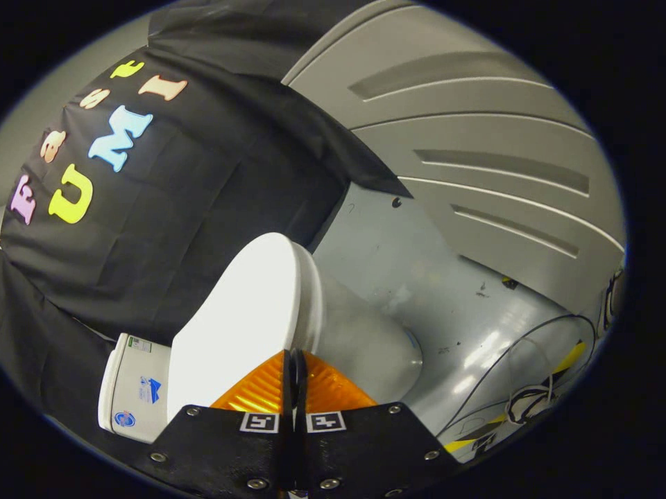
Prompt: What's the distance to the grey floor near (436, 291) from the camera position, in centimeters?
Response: About 52.1 centimeters.

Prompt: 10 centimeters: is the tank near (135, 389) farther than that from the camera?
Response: Yes.

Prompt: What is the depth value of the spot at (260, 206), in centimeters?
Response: About 99.9 centimeters.

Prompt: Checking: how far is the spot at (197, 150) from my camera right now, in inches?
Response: About 31.2 inches.

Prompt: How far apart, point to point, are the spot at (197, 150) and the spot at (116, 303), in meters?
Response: About 0.977 meters.

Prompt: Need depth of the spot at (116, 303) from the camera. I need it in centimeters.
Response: About 73.1 centimeters.

